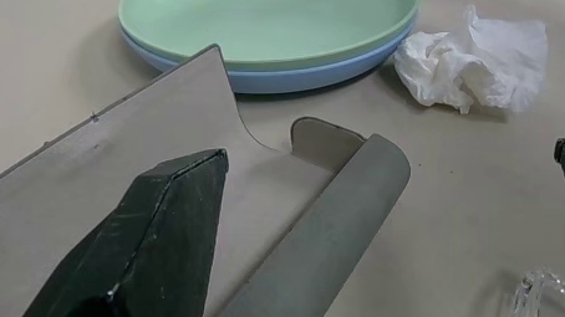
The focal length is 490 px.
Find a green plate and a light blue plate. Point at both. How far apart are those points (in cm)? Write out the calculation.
Green plate: at (281, 8), depth ≈ 34.7 cm
Light blue plate: at (295, 80), depth ≈ 25.5 cm
Offset in the image plane ≈ 5.9 cm
Depth offset = 34.7 - 25.5 = 9.2 cm
Straight-line distance = √(offset in the image plane² + depth offset²) = √(5.9² + 9.2²) = 10.9 cm
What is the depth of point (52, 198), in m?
0.13
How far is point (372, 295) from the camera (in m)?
0.17
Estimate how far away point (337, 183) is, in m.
0.17
